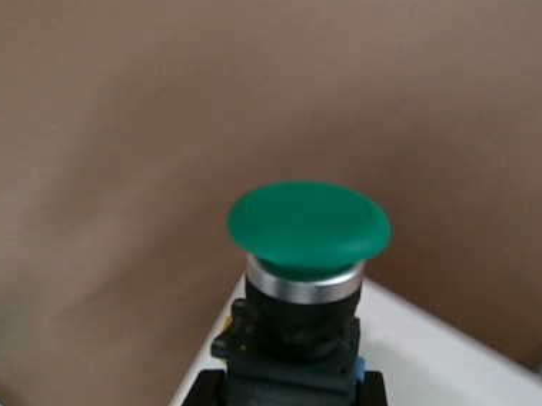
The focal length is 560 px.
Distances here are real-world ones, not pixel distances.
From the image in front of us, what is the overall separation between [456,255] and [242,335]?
0.830ft

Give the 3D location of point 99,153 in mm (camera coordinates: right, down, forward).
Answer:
(-117, -34, 395)

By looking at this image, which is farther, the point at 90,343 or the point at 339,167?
the point at 90,343

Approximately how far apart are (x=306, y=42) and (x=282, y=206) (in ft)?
0.749

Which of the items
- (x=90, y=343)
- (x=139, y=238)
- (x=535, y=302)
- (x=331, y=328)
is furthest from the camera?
(x=90, y=343)

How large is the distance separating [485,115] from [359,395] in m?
0.247

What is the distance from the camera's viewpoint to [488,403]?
284mm

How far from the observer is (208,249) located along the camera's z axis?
1.312ft

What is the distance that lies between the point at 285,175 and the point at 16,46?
19.8 cm

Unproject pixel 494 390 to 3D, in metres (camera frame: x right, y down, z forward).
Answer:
(0.120, 0.102, 0.286)

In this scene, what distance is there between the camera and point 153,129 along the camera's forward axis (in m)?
0.382

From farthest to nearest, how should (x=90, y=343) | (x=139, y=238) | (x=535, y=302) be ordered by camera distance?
(x=90, y=343) → (x=139, y=238) → (x=535, y=302)

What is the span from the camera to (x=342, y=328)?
14.2cm

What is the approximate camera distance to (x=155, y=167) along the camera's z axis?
1.280ft

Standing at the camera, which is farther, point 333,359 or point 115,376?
point 115,376

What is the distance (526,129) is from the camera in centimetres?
33.1

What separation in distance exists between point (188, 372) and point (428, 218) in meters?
0.219

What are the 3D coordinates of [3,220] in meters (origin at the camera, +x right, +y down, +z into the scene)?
(-0.195, 0.013, 0.427)

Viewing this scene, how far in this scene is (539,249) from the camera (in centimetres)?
35.0

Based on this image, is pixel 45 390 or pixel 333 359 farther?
pixel 45 390

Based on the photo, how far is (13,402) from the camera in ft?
1.561

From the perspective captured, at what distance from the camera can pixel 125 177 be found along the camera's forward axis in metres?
0.397

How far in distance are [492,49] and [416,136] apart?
0.069 m
